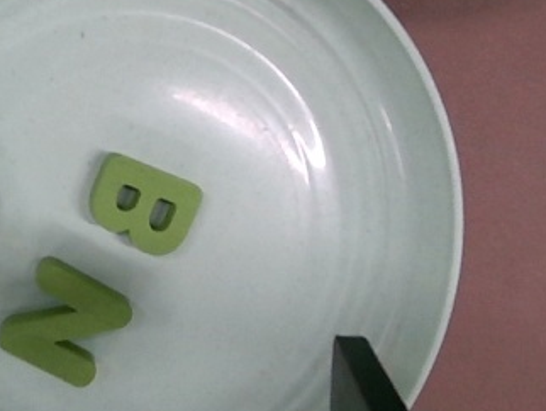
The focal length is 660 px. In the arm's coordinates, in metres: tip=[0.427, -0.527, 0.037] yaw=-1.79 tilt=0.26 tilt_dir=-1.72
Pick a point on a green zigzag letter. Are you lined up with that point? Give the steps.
Green zigzag letter: at (38, 338)
Where the gripper would land: (119, 321)
Error right in the picture ~ -0.024 m
Error up in the picture ~ -0.003 m
Picture right, in the arm's axes = (cos(yaw), sin(yaw)) = (cos(-1.79), sin(-1.79)) = (-0.217, -0.976)
Picture up, in the arm's axes = (-sin(yaw), cos(yaw)) = (0.976, -0.217)
Move = error right * picture right + error up * picture up = -0.024 * (-0.217, -0.976) + (-0.003) * (0.976, -0.217) = (0.002, 0.024) m
Target = tip + move = (0.427, -0.527) + (0.002, 0.024) = (0.429, -0.503) m
Length of the move = sqrt(0.002**2 + 0.024**2) = 0.024 m
Lined up (within 0.02 m)? 0.024 >= 0.02, so no
